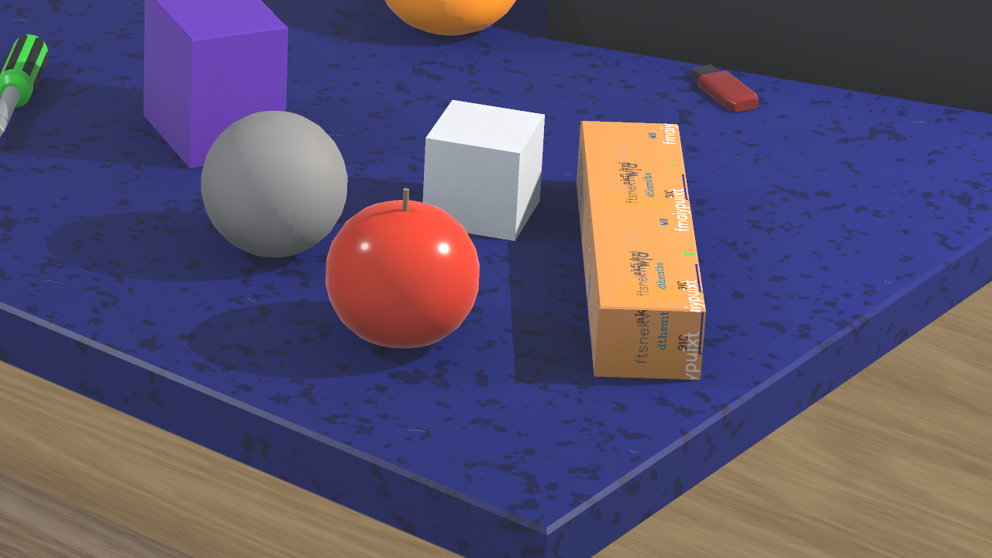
Input: Distance between the spot at pixel column 283, row 118 and the screwdriver at pixel column 20, row 74 please
Options: 79 centimeters | 10 centimeters | 40 centimeters | 20 centimeters
Output: 20 centimeters
Input: Distance between the block at pixel column 210, row 69 and the cube at pixel column 485, row 167 please
Options: 24 centimeters | 9 centimeters | 15 centimeters | 38 centimeters
Output: 15 centimeters
Input: Distance between the plug at pixel column 725, row 88 and the spot at pixel column 980, row 384 please
Options: 44 centimeters | 83 centimeters
Output: 83 centimeters
Input: Distance between the spot at pixel column 514, row 41 and the spot at pixel column 359, row 63 please
Options: 2 centimeters | 3 centimeters | 5 centimeters | 9 centimeters
Output: 9 centimeters
Input: Distance between the spot at pixel column 521, row 127 and the spot at pixel column 648, row 187 please
Options: 5 centimeters | 2 centimeters | 7 centimeters | 3 centimeters
Output: 7 centimeters
Input: From the camera, how far is the cube at pixel column 485, row 167?
Options: 183 centimeters | 293 centimeters
Output: 183 centimeters
Input: So how far away from us is the spot at pixel column 980, row 384 in this picture?
Options: 2426 centimeters | 571 centimeters | 1177 centimeters | 277 centimeters
Output: 277 centimeters
Input: In this picture, how far from the camera is the spot at pixel column 283, row 118?
Options: 179 centimeters | 377 centimeters | 793 centimeters | 85 centimeters
Output: 179 centimeters
